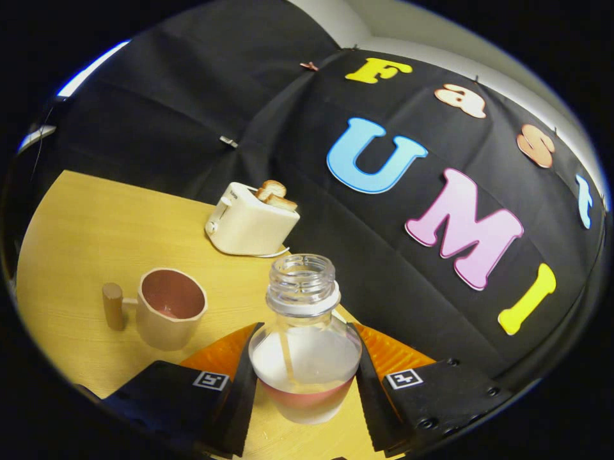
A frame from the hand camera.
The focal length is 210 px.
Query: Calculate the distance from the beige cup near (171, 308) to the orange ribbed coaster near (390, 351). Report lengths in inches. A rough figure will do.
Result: ~10 in
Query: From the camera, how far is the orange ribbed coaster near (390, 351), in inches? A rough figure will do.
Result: Around 4 in.
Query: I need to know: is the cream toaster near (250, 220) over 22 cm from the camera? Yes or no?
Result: yes
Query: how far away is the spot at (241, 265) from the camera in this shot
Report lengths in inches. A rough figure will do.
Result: I'd estimate 20 in.
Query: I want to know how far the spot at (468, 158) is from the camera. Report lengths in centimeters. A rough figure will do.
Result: Maybe 51 cm.
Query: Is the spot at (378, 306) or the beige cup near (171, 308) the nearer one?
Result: The beige cup near (171, 308).
